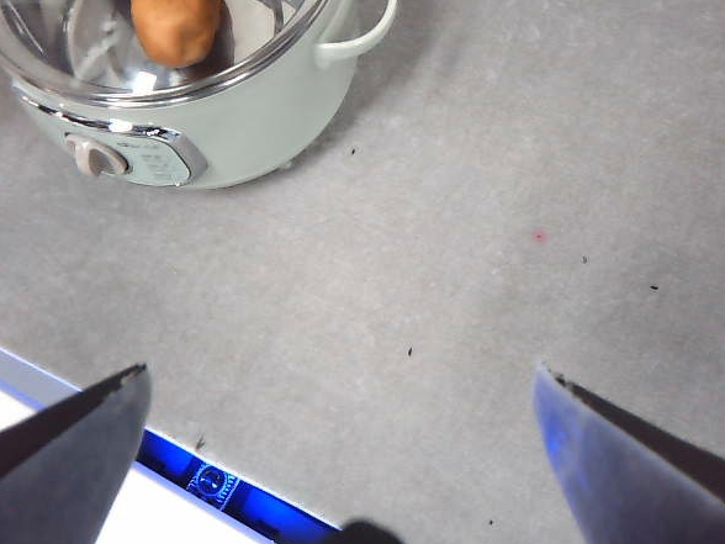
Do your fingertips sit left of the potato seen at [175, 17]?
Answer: no
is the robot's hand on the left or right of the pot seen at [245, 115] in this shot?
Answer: right
